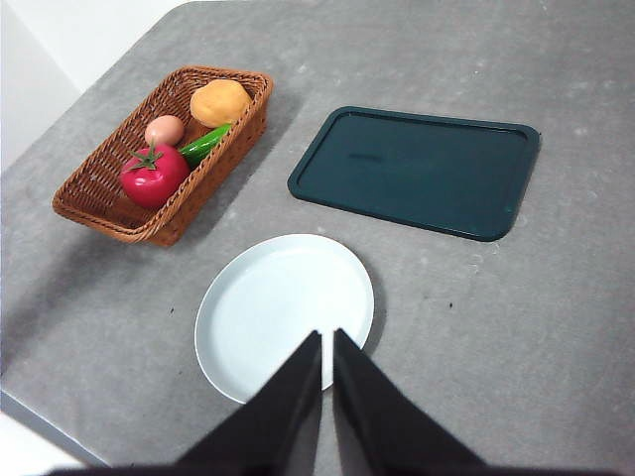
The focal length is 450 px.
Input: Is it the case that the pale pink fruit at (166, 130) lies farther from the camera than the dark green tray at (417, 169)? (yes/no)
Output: Yes
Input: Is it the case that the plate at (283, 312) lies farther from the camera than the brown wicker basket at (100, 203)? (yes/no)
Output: No
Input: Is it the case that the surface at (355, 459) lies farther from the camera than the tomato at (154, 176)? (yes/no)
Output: No
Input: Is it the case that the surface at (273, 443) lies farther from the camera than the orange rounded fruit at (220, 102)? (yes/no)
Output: No
